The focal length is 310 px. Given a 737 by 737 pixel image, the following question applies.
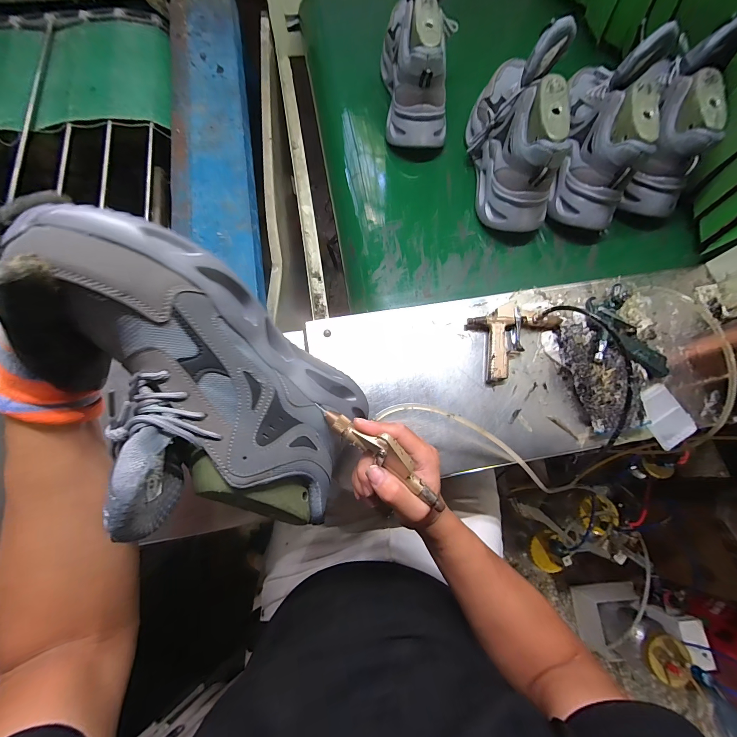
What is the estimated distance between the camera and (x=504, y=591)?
0.306 m

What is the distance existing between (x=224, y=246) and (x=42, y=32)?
0.691 m

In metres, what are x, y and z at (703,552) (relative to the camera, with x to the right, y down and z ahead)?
(0.887, 0.487, 0.822)

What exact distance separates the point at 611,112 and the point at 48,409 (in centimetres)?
73.4

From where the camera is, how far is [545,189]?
0.452 m

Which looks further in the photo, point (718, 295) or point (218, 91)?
point (218, 91)

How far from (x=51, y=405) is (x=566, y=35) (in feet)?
2.278

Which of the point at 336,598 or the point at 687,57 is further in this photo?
the point at 687,57

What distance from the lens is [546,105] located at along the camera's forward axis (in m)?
0.406

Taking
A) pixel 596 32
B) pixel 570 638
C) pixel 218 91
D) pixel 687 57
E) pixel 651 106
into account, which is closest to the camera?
pixel 570 638

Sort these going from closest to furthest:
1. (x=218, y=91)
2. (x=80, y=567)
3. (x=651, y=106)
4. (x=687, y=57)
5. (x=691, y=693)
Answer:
(x=80, y=567), (x=651, y=106), (x=687, y=57), (x=218, y=91), (x=691, y=693)

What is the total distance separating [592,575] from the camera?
40.24 inches

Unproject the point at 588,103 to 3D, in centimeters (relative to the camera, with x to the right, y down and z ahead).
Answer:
(35.5, -42.9, 50.1)

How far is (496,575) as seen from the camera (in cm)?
31.2

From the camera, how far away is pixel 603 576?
3.325 ft

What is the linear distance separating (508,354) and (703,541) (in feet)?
3.013

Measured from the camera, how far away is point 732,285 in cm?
45.6

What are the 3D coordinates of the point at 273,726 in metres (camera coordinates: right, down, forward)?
(-0.058, 0.219, 0.190)

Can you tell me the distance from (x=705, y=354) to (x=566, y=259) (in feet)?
0.740

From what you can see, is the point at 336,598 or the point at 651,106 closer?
the point at 336,598

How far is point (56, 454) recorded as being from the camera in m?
0.233

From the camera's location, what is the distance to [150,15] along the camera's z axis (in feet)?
2.204

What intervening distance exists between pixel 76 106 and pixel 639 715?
1114 millimetres
